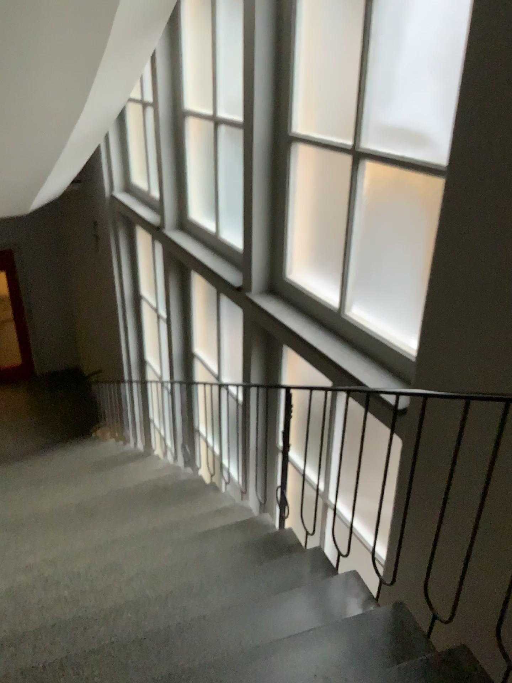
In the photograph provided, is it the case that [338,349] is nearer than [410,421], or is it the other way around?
[410,421]

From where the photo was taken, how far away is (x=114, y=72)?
3.71 m

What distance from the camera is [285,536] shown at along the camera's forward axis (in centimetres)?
299

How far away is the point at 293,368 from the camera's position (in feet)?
11.0

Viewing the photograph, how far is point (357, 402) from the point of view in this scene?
2.33 meters

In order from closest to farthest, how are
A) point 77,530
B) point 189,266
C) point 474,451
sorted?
point 474,451
point 77,530
point 189,266

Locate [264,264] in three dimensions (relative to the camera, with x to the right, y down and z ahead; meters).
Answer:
(0.06, -0.44, 3.59)

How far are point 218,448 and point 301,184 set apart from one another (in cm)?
192

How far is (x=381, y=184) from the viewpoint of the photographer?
2.63m

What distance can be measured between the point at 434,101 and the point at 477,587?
1.88 metres

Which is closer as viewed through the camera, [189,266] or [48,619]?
[48,619]

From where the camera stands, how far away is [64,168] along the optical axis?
191 inches

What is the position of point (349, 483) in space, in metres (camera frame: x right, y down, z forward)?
(0.38, 0.60, 2.31)

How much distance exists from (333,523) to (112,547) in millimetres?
1382

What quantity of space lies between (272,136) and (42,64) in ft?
4.61

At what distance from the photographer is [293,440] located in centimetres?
292

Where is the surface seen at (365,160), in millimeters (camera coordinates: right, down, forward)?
(519, -817, 2688)

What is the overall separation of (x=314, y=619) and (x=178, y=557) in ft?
3.19

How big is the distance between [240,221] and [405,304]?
1.98 m

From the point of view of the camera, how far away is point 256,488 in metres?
3.47

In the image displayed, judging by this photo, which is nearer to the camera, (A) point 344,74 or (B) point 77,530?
(A) point 344,74

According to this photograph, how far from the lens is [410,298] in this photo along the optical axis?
8.54ft

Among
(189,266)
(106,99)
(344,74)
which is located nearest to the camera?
(344,74)
